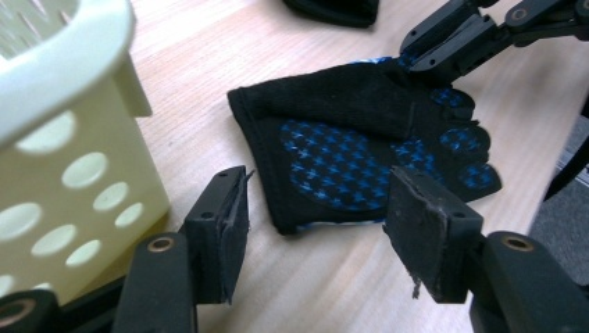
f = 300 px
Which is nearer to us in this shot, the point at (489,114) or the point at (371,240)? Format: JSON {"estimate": "point at (371,240)"}
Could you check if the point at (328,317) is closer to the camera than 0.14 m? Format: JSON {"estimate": true}
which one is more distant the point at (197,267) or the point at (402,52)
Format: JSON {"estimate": "point at (402,52)"}
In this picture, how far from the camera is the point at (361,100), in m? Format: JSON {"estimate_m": 0.131}
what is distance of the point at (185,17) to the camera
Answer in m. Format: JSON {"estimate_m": 0.170}
